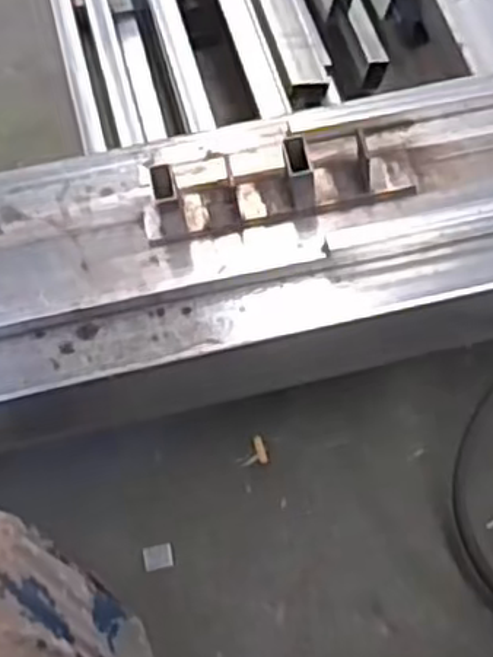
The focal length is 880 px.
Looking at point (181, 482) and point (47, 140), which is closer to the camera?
point (181, 482)

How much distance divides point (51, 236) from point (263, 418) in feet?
1.123

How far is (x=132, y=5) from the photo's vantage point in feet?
4.064

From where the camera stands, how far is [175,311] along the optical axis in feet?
2.583

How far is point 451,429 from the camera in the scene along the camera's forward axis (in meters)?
0.980

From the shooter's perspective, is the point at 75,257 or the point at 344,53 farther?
the point at 344,53

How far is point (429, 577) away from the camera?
92.3cm

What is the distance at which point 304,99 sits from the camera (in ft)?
3.515

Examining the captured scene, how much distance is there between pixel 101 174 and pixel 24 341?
170mm

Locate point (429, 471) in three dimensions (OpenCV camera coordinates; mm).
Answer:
(206, 161, 968)

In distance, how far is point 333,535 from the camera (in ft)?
3.162

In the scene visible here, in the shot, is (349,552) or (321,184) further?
(349,552)

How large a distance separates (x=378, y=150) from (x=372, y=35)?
0.406 metres

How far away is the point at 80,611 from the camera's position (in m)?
0.583

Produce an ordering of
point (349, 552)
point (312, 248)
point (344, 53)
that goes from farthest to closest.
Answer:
point (344, 53) > point (349, 552) > point (312, 248)

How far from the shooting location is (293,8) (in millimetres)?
1087

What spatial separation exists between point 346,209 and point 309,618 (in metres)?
0.439

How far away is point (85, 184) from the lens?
0.826 m

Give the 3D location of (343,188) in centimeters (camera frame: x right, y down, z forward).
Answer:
(8.9, -12.5, 79.8)

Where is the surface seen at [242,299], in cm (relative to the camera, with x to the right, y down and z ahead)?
(-0.2, -2.5, 78.7)

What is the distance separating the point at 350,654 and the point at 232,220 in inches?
18.38

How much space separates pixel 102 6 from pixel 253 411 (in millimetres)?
564

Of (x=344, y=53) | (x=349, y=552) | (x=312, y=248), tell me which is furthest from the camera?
(x=344, y=53)
